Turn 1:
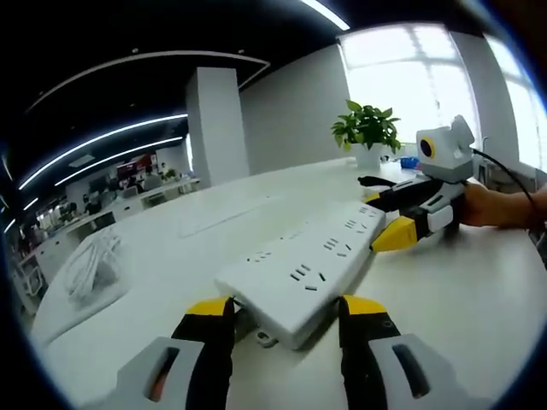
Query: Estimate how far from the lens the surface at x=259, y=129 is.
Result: about 3.17 meters
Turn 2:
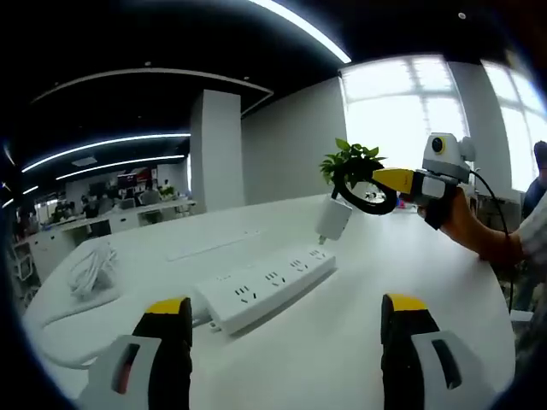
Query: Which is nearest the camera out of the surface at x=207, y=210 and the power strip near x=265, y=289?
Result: the power strip near x=265, y=289
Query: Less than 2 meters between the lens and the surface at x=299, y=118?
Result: no
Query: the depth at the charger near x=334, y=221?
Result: about 0.21 meters
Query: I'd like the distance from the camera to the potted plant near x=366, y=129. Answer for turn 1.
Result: about 0.73 meters
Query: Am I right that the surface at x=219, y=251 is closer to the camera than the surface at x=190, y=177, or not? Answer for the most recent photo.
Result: yes
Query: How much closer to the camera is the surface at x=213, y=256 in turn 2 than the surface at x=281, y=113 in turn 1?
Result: 2.34 meters
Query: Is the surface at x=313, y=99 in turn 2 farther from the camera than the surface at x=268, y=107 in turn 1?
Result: no
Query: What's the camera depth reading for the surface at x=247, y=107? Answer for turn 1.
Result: about 3.18 meters
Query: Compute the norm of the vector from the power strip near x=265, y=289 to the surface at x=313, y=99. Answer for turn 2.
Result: about 2.93 meters
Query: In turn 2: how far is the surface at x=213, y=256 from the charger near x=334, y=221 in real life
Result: about 0.27 meters
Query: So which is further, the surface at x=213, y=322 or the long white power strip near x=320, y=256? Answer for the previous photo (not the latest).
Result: the long white power strip near x=320, y=256
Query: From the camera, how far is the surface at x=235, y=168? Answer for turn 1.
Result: about 2.64 meters
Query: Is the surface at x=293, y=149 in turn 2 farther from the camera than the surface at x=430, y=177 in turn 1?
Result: yes
